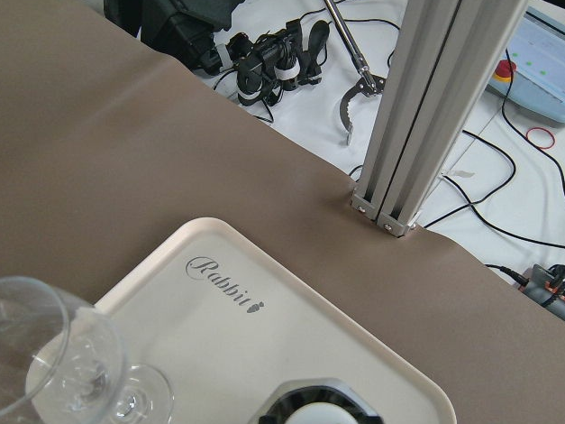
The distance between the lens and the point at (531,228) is 0.559 m.
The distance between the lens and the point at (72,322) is 0.189 m.
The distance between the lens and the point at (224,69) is 0.715 m.
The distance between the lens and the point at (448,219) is 0.566 m.
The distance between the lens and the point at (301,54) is 0.636 m.
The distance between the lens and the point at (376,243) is 0.430 m.
